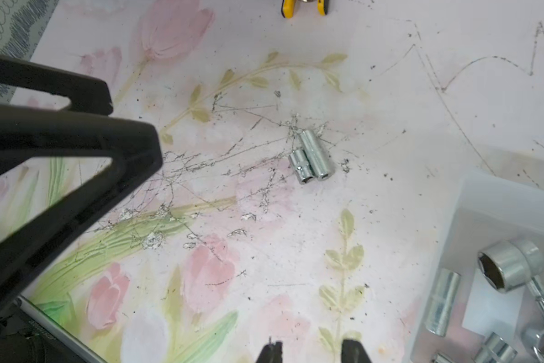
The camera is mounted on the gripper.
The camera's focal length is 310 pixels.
Q1. If sunlight bounced off a mirror at the small shiny metal socket located at (496, 354) and landed on the short socket located at (298, 160), which way in the frame would the reflected light travel, right or left?
A) left
B) right
A1. A)

Q2. If the photo were flipped horizontally, which side would the small shiny metal socket located at (496, 354) be on, left or right?
A) right
B) left
A2. B)

